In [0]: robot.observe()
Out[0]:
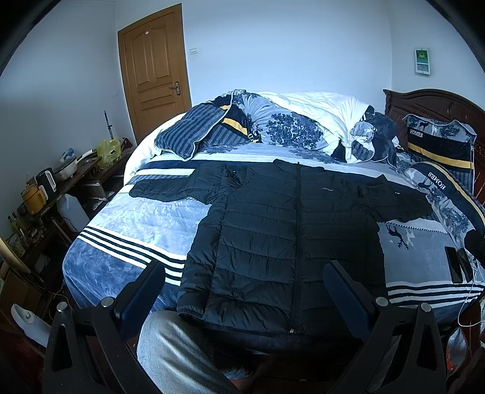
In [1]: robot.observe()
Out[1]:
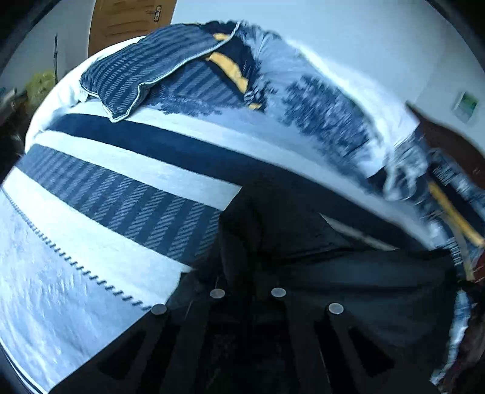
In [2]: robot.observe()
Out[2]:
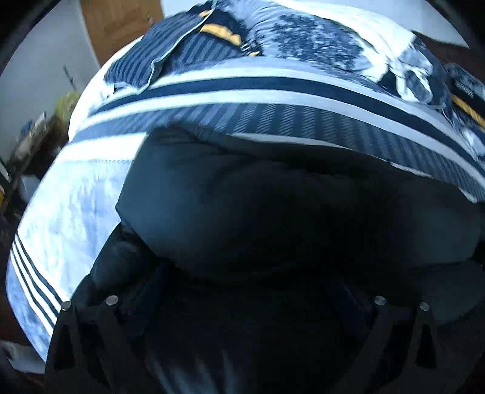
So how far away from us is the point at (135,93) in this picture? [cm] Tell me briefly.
I'd say 46.7 cm.
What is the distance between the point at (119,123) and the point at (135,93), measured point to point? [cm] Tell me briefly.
22.9 cm or so.
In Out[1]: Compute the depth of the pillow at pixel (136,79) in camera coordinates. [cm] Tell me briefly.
33.8 cm from the camera.
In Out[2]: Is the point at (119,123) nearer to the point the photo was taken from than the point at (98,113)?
yes
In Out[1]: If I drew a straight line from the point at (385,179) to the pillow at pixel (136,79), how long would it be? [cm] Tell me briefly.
It's about 85.3 cm.
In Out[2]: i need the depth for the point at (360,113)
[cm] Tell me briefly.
Estimated at 28.7 cm.
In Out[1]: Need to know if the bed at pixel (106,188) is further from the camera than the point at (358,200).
no
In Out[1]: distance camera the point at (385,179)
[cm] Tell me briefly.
51.9 cm, roughly.
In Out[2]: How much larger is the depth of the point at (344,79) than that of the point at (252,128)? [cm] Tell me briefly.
It's 13.1 cm farther away.
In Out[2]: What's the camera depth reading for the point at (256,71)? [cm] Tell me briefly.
Roughly 41.8 cm from the viewpoint.
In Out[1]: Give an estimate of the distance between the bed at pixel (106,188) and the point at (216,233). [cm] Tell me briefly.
Estimated: 20.1 cm.
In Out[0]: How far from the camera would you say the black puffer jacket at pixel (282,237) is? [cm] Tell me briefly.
The camera is 45.6 cm from the black puffer jacket at pixel (282,237).
